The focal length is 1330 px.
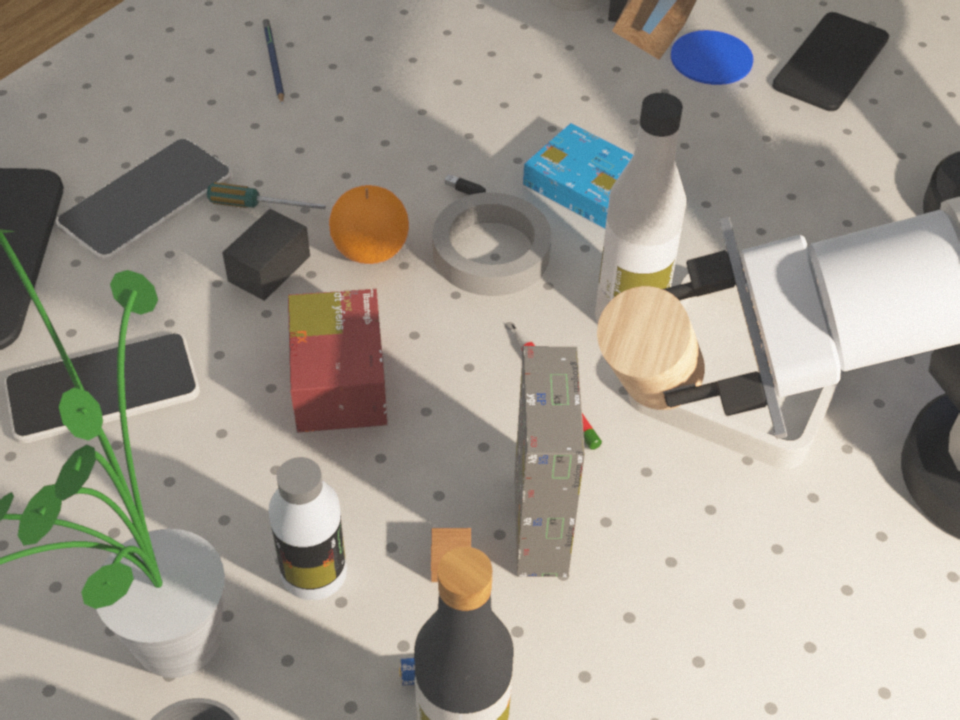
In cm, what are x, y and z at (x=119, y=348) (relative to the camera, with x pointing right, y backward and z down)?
(-20.4, -75.1, -0.7)

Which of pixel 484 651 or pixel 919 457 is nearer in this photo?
pixel 484 651

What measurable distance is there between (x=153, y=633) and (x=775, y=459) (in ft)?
1.605

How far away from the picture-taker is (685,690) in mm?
927

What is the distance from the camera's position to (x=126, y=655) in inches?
36.89

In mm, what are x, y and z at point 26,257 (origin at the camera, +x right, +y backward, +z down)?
(-399, -1166, -90)

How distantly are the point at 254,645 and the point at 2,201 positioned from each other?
20.37 inches

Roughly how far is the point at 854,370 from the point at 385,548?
424mm

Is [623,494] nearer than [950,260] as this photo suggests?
No

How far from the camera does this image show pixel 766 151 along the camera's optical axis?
50.61 inches

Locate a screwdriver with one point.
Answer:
(247, 197)

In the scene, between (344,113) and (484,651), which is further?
(344,113)

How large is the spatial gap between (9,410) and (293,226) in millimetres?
281

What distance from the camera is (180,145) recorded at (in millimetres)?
1265

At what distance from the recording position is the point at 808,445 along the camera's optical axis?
103.4 cm

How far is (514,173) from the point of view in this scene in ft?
4.134

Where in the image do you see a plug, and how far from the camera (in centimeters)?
[464, 185], 123.3 centimeters

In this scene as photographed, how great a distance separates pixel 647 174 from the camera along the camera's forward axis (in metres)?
1.003

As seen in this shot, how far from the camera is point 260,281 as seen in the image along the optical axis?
1132mm
